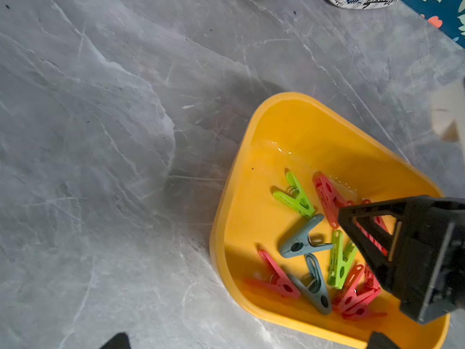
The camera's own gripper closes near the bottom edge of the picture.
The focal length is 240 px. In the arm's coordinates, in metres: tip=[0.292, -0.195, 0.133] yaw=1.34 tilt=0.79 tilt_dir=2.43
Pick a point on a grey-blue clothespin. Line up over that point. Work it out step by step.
Grey-blue clothespin: pixel (297, 246)
Where the gripper would land: (191, 301)
Error right in the picture ≈ 0.096 m
Error up in the picture ≈ 0.044 m
Picture right, in the arm's axes = (cos(yaw), sin(yaw)) = (cos(1.34), sin(1.34)) = (0.229, 0.973)
Picture up, in the arm's axes = (-sin(yaw), cos(yaw)) = (-0.973, 0.229)
Move = error right × picture right + error up × picture up = 0.096 × (0.229, 0.973) + 0.044 × (-0.973, 0.229) = (-0.021, 0.103) m
Target = tip + move = (0.292, -0.195) + (-0.021, 0.103) = (0.271, -0.092) m
Length of the move = √((-0.021)² + 0.103²) = 0.105 m
Lined up before moving (within 0.02 m)? 0.105 ≥ 0.02, so no
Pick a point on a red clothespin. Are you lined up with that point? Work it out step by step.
Red clothespin: pixel (278, 283)
Where the gripper would land: (191, 301)
Error right in the picture ≈ 0.074 m
Error up in the picture ≈ 0.012 m
Picture right, in the arm's axes = (cos(yaw), sin(yaw)) = (cos(1.34), sin(1.34)) = (0.229, 0.973)
Picture up, in the arm's axes = (-sin(yaw), cos(yaw)) = (-0.973, 0.229)
Move = error right × picture right + error up × picture up = 0.074 × (0.229, 0.973) + 0.012 × (-0.973, 0.229) = (0.005, 0.075) m
Target = tip + move = (0.292, -0.195) + (0.005, 0.075) = (0.297, -0.120) m
Length of the move = √(0.005² + 0.075²) = 0.075 m
Lined up (within 0.02 m)? 0.075 ≥ 0.02, so no
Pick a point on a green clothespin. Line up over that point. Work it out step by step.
Green clothespin: pixel (297, 202)
Where the gripper would land: (191, 301)
Error right in the picture ≈ 0.097 m
Error up in the picture ≈ 0.085 m
Picture right, in the arm's axes = (cos(yaw), sin(yaw)) = (cos(1.34), sin(1.34)) = (0.229, 0.973)
Picture up, in the arm's axes = (-sin(yaw), cos(yaw)) = (-0.973, 0.229)
Move = error right × picture right + error up × picture up = 0.097 × (0.229, 0.973) + 0.085 × (-0.973, 0.229) = (-0.060, 0.114) m
Target = tip + move = (0.292, -0.195) + (-0.060, 0.114) = (0.232, -0.081) m
Length of the move = √((-0.060)² + 0.114²) = 0.129 m
Lined up before moving (within 0.02 m)? 0.129 ≥ 0.02, so no
